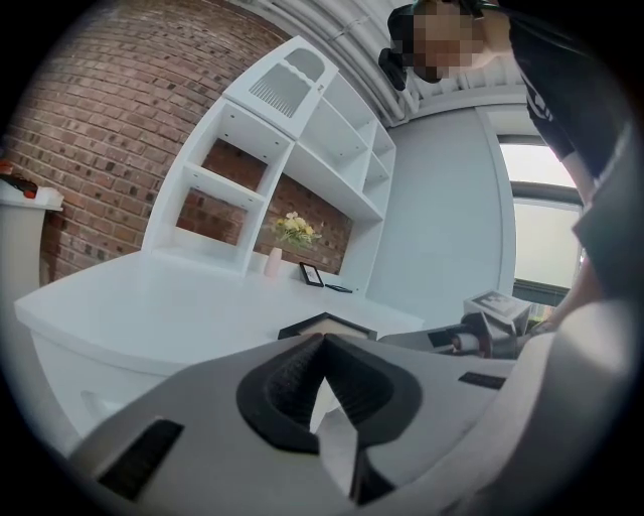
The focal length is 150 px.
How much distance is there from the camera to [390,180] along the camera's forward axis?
0.927 metres

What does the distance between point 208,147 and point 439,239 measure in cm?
133.8

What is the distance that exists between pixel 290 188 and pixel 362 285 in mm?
702

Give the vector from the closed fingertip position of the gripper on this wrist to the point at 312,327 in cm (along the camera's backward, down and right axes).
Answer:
(-10.4, 5.2, -2.2)

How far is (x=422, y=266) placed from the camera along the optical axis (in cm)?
91.9

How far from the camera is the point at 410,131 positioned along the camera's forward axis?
1218mm

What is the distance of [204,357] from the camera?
0.099 metres

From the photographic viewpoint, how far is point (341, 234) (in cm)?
112.4

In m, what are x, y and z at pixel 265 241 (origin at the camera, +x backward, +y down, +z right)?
(-0.745, -0.078, -0.288)

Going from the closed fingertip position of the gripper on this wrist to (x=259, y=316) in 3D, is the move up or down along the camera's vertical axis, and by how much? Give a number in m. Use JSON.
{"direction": "down", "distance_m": 0.041}

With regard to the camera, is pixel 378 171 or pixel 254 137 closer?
pixel 254 137

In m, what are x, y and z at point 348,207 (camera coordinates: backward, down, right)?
(-0.884, -0.299, 0.163)

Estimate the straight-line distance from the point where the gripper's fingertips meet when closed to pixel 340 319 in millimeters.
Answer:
179

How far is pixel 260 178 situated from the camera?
0.679 meters

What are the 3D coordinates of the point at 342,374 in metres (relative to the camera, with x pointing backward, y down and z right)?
(-0.082, 0.075, 0.013)

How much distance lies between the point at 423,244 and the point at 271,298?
3.442 ft

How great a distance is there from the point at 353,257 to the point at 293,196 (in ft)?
1.771

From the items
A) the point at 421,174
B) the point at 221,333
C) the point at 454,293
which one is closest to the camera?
the point at 221,333

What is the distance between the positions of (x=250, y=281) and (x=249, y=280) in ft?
0.038

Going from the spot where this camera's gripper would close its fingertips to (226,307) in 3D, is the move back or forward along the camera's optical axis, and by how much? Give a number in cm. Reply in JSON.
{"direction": "forward", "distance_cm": 9.4}

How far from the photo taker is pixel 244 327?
0.571ft

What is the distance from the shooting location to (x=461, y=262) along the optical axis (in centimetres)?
74.9

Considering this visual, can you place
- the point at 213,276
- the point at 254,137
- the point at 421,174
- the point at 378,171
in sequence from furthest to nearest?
1. the point at 421,174
2. the point at 378,171
3. the point at 254,137
4. the point at 213,276

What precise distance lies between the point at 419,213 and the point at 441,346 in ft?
3.866

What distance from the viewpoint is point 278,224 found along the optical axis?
0.677m

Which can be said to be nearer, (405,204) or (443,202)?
(443,202)

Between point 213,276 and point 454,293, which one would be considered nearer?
point 213,276
